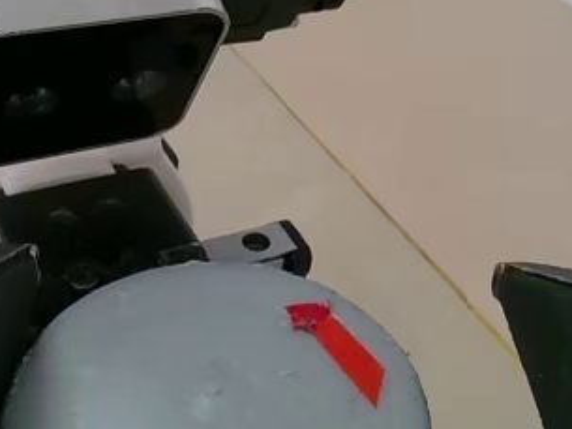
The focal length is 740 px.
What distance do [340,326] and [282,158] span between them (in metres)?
0.428

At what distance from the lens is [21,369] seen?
0.276 feet

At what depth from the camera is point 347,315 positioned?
0.095 m

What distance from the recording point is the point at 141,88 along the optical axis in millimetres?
122

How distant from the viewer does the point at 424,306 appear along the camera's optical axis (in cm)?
41.2

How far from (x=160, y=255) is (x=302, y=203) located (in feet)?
1.113

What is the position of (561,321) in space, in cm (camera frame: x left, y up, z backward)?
(-3.1, -1.2, -8.9)

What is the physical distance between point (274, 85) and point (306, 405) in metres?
0.533

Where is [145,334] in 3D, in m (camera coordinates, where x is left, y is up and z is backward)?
(0.017, -0.015, -0.090)

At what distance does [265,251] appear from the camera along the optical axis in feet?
0.509

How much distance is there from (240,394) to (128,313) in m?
0.019

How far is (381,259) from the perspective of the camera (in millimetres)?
440

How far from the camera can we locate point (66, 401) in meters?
0.082

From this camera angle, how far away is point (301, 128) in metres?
0.553

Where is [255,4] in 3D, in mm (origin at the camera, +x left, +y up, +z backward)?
(6, 39, -139)

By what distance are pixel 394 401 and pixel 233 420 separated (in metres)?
0.019

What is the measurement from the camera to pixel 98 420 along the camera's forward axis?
81mm

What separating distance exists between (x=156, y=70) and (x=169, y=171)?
0.041m
